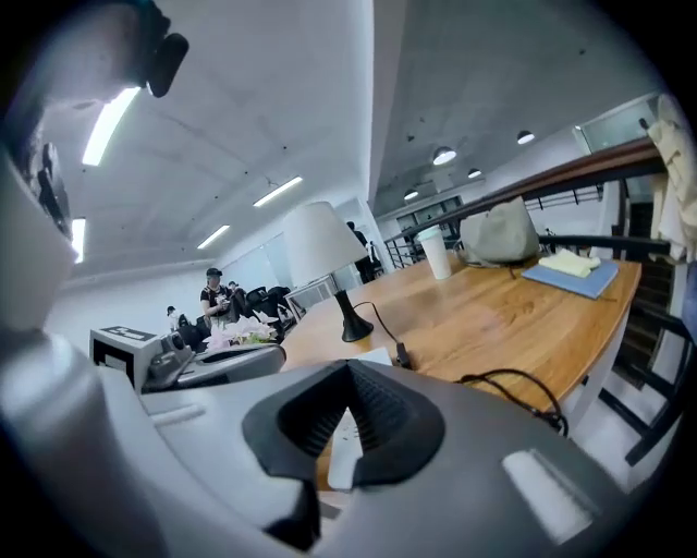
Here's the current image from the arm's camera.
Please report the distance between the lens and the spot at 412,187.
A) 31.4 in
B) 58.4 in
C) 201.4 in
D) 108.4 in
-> C
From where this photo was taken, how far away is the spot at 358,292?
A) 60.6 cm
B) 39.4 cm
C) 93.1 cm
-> C
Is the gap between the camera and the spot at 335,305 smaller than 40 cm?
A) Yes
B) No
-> B
